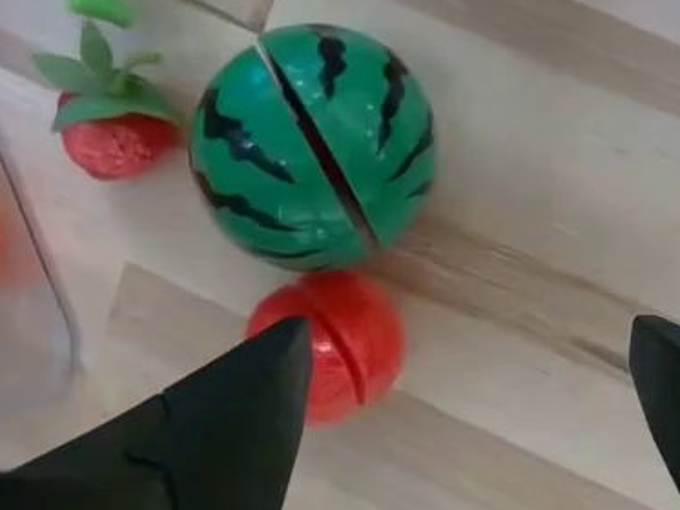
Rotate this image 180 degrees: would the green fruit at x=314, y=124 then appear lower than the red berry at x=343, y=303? yes
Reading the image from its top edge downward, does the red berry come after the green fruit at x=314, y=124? yes
